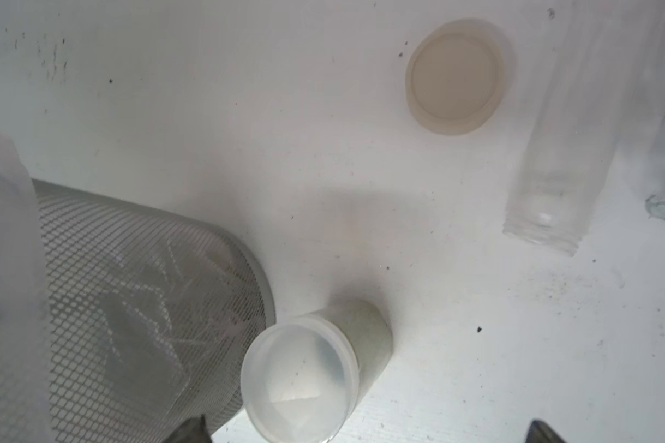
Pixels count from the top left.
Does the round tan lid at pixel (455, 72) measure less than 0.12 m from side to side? yes
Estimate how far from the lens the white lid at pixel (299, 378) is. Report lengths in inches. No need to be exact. 8
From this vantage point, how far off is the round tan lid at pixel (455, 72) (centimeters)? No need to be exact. 31
